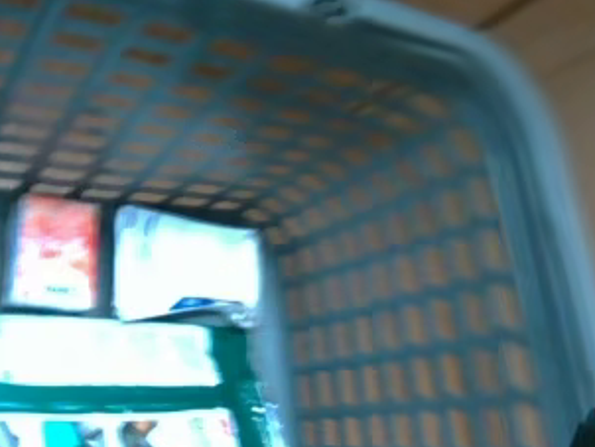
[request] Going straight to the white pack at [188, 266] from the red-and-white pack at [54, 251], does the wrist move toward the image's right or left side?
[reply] Right.
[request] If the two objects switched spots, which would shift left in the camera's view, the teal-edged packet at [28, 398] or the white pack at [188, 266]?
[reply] The white pack.
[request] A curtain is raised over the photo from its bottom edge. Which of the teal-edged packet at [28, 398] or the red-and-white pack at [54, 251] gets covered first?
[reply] The teal-edged packet.
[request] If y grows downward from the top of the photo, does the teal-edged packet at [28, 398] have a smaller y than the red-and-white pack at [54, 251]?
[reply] No.
